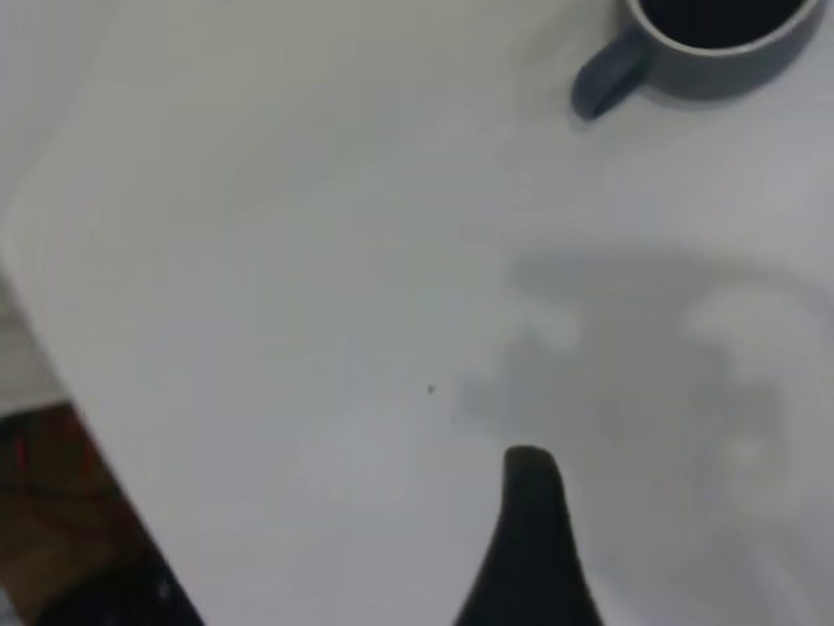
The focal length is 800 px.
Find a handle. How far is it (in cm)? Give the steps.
Position in the image: (615, 72)
Edges: (573, 107), (648, 44)
Apparent size = √((648 - 573)² + (107 - 44)²) = 98 px
Real size ≈ 4.4 cm
Depth = focal length × real size / apparent size = 800 × 4.4 / 98 = 35.9 cm
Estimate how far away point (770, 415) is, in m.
0.416
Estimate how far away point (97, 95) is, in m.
0.520
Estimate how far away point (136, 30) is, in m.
0.507
